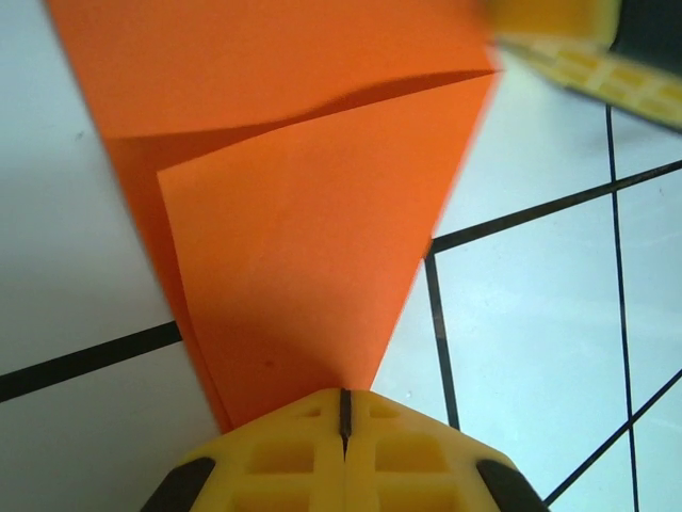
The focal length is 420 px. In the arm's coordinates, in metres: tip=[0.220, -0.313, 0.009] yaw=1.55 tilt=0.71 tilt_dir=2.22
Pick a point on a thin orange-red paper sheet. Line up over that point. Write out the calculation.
Thin orange-red paper sheet: pixel (285, 138)
Where the gripper would land: (336, 406)
Error right in the image ~ -0.014 m
Error up in the image ~ 0.059 m
Image right, in the arm's axes = (cos(yaw), sin(yaw)) = (cos(1.55), sin(1.55)) = (0.021, 1.000)
Image up, in the arm's axes = (-sin(yaw), cos(yaw)) = (-1.000, 0.021)
Move = error right * image right + error up * image up = -0.014 * (0.021, 1.000) + 0.059 * (-1.000, 0.021) = (-0.059, -0.013) m
New position = tip + move = (0.220, -0.313) + (-0.059, -0.013) = (0.161, -0.326) m
Distance to move = sqrt((-0.059)**2 + (-0.013)**2) = 0.060 m
Lined up to begin with (within 0.02 m)? 0.060 >= 0.02, so no
